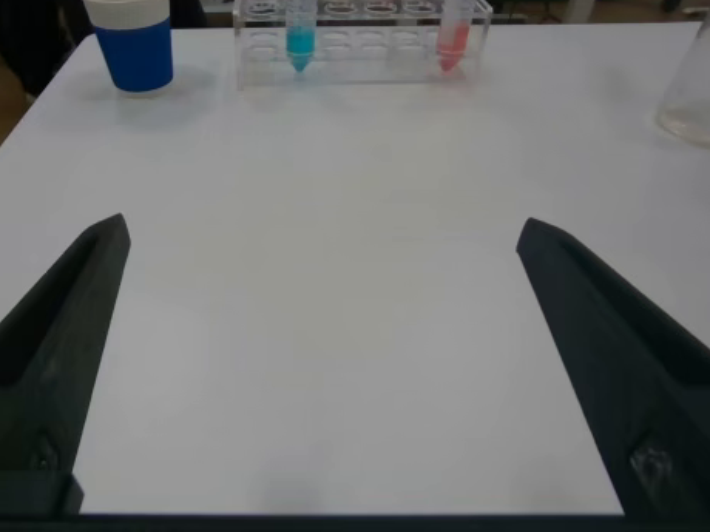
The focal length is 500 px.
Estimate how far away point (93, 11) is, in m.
0.422
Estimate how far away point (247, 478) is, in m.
0.222
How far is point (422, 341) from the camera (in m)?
0.273
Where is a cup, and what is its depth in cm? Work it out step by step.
Position in the image: (131, 30)
Edge pixels: (97, 36), (171, 32)
Size in pixels = √((171 - 97)² + (36 - 32)²) = 74 px
Real size ≈ 6.4 cm
Depth = focal length × real size / size in pixels = 500 × 6.4 / 74 = 43.2 cm
